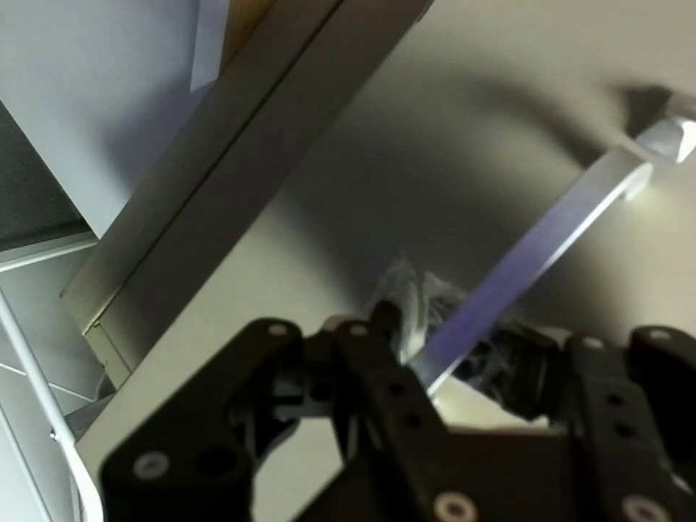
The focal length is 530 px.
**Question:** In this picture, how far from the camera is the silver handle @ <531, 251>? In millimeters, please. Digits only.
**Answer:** 137

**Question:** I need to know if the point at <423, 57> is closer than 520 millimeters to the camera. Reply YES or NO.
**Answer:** YES

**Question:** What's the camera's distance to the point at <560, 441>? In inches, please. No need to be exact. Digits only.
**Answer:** 3

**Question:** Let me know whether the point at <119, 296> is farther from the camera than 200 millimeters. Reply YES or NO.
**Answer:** YES

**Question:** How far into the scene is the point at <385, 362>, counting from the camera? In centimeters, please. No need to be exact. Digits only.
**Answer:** 11

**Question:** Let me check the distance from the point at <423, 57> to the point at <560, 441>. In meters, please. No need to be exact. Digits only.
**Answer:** 0.17

